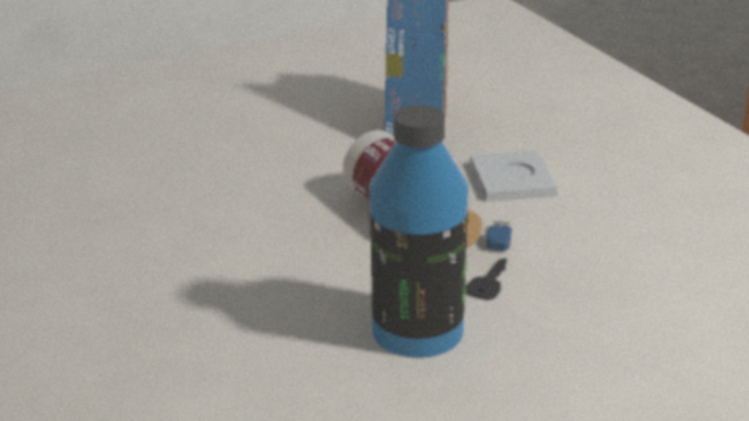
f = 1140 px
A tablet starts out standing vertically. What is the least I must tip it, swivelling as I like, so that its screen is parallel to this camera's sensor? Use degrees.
30
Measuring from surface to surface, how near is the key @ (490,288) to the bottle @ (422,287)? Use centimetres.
2
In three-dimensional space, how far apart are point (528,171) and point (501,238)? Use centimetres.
11
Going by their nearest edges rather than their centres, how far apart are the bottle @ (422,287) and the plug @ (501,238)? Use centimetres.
8
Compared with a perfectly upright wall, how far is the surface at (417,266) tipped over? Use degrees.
0
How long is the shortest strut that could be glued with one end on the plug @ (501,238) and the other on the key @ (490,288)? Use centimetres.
1
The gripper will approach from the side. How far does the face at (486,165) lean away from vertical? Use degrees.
89
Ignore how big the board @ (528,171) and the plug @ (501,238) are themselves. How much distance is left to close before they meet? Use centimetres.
4
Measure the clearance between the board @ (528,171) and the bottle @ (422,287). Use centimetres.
15
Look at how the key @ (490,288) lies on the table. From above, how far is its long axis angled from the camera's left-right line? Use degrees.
62
